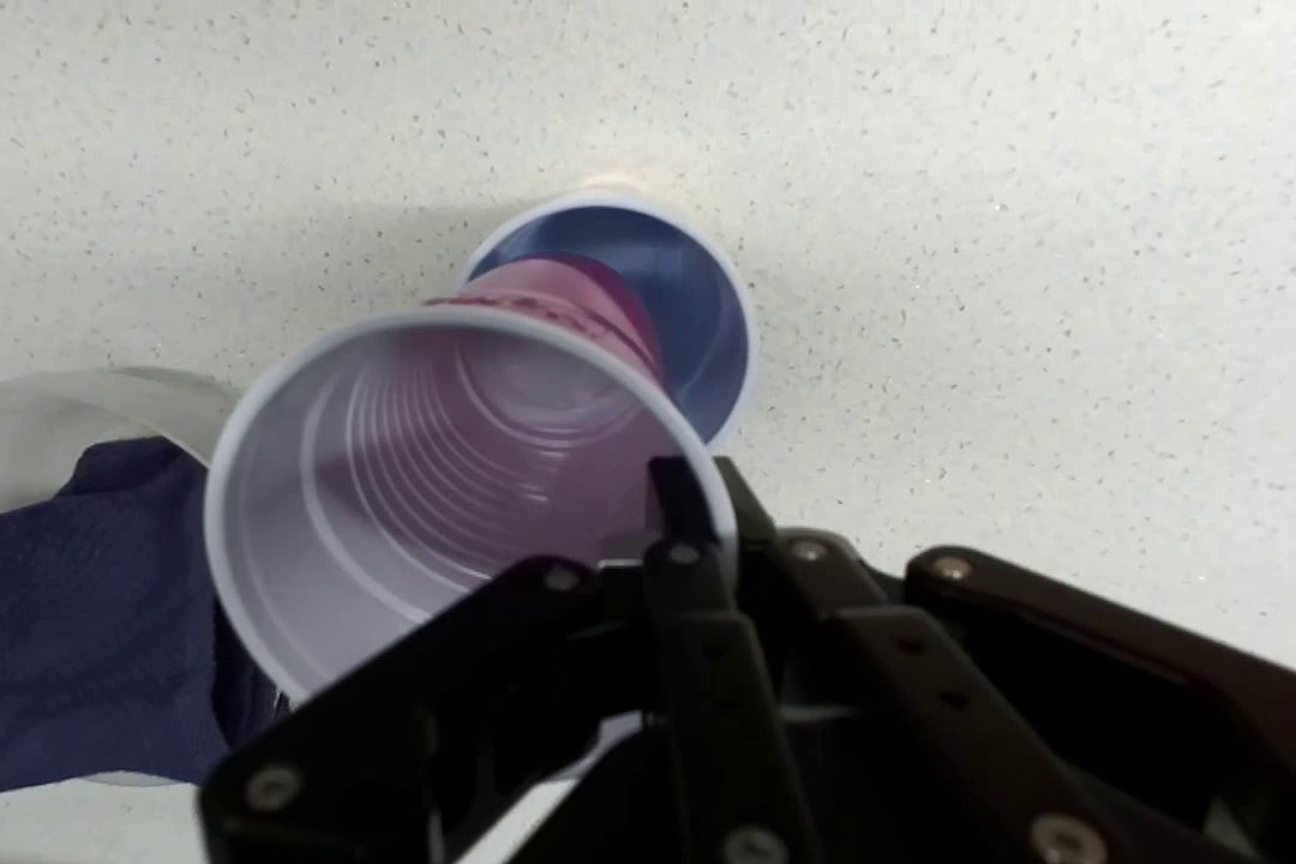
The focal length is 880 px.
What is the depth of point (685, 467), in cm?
15.9
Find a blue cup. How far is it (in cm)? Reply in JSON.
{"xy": [610, 226], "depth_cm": 35.5}
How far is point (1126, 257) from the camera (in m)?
0.352
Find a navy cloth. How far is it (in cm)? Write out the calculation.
Pixel: (72, 670)
Edge pixels: (55, 496), (74, 776)
Size in pixels = √((74 - 55)² + (776 - 496)²) = 281 px
Physical size ≈ 12.2 cm
Distance from the camera = focal length × physical size / size in pixels = 880 × 12.2 / 281 = 38.2 cm
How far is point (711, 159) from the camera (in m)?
0.358
